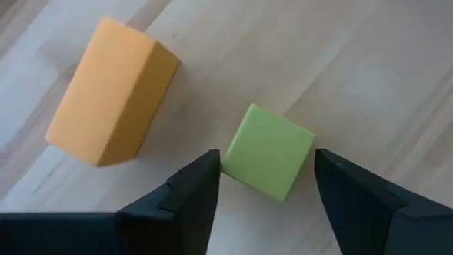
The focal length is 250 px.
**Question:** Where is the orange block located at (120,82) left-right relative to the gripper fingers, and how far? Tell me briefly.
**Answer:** Should be 6.5 cm to the left.

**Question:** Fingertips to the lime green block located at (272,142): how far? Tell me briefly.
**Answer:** Looks like 1.6 cm.

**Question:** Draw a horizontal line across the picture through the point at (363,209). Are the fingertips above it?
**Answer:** Yes.

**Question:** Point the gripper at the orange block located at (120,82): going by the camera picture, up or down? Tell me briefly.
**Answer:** Nudge it up.

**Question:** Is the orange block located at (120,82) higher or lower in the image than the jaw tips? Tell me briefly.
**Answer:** In the image, the orange block located at (120,82) appears higher than the jaw tips.

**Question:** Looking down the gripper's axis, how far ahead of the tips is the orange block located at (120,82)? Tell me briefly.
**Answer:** 0.9 cm or so.

